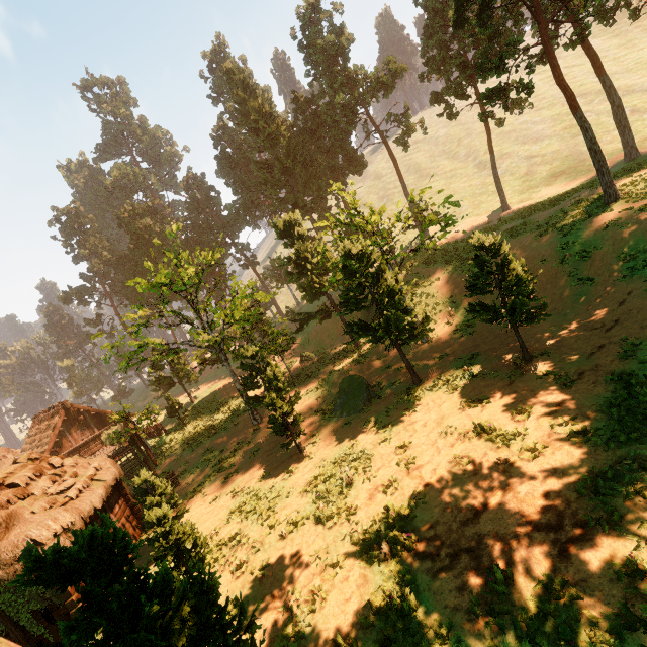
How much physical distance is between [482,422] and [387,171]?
78.9 m

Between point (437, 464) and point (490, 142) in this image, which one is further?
point (490, 142)

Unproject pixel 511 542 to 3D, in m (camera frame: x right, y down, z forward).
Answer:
(4.51, 5.26, 7.78)

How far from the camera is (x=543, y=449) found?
9812mm

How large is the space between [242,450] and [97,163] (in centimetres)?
7664

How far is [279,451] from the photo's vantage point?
18781 millimetres

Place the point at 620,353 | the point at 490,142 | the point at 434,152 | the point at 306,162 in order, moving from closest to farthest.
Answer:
the point at 620,353
the point at 490,142
the point at 306,162
the point at 434,152

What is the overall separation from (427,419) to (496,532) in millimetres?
6292

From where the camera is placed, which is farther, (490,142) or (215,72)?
(215,72)

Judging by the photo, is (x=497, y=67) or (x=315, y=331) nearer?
(x=497, y=67)

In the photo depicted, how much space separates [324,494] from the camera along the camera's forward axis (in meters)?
12.7

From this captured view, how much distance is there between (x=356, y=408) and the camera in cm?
1858

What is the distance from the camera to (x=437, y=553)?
846 centimetres

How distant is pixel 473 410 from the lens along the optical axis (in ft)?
43.5

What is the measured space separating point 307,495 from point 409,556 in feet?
18.5

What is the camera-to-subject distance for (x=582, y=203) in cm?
2267

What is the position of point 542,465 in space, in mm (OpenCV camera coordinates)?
(6300, 4089, 9312)

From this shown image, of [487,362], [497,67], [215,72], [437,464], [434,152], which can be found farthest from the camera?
[434,152]

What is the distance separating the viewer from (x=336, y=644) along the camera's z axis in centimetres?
750

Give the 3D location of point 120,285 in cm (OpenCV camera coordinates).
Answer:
(-3847, -720, 6141)

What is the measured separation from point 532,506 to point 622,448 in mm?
2905

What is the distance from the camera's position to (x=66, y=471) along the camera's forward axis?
49.1 ft

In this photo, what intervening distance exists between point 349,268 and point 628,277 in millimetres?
13715
